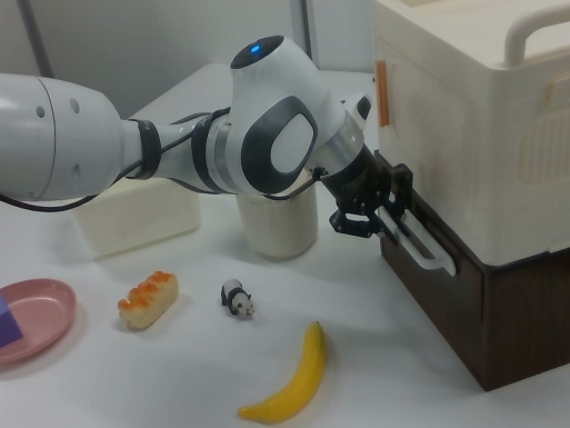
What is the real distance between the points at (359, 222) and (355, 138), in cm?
16.0
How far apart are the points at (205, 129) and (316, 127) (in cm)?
12.7
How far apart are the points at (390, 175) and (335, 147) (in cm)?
12.1
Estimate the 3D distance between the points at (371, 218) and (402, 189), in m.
0.06
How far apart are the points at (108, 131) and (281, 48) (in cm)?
24.1
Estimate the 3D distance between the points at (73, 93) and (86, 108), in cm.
1.7
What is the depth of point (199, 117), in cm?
81.2
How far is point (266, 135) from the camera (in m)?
0.72
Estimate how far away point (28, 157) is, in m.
0.54
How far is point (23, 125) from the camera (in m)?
0.54
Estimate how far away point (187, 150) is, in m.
0.79
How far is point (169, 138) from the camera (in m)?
0.78
